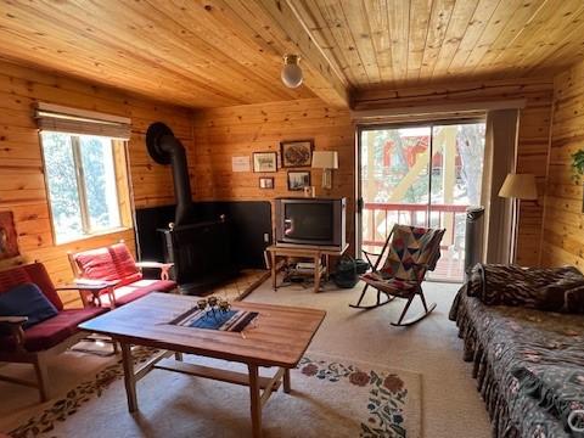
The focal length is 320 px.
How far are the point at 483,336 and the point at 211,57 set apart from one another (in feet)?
9.46

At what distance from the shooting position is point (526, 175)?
3.08 metres

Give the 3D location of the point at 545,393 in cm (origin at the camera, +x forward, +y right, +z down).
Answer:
(123, 104, 71)

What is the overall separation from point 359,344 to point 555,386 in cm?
157

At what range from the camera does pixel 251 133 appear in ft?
15.0

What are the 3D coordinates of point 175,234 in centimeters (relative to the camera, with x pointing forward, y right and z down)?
(386, -137, 18)

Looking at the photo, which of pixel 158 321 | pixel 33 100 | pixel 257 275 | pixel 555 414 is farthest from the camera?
pixel 257 275

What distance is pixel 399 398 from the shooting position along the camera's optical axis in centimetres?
198

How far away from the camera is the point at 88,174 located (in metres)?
3.53

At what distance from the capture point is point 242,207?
480cm

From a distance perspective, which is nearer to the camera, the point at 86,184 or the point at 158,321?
the point at 158,321

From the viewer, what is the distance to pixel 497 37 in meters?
2.30

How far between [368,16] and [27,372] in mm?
3537

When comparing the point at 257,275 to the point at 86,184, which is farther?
the point at 257,275

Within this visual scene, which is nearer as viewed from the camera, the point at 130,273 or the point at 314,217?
the point at 130,273

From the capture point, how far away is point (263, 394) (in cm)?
182

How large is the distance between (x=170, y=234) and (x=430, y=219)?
3335mm

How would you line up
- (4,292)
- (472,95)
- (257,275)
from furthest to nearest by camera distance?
(257,275) → (472,95) → (4,292)

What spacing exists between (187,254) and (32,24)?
2.57 meters

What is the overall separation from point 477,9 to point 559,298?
1950 millimetres

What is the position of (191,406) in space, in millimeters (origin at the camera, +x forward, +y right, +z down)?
(2023, -622, 1176)

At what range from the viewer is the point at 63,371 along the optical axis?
250 centimetres

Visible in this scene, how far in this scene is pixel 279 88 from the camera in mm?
3641
